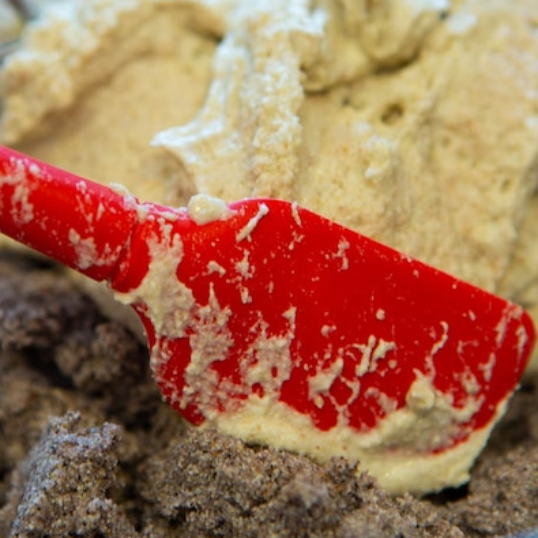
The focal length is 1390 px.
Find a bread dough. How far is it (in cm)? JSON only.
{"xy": [352, 78], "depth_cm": 29.8}
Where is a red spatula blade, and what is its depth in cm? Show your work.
Pixel: (322, 338)
Endpoints: (125, 269), (501, 403)
Apparent span = sqrt((501 - 125)^2 + (403 - 269)^2) = 399 px
Real span ≈ 7.8 cm
Distance = focal length * real span / apparent span = 1390 * 7.8 / 399 = 27.2 cm
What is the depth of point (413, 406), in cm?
27.8
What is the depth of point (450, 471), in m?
0.283
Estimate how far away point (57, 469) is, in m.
0.260
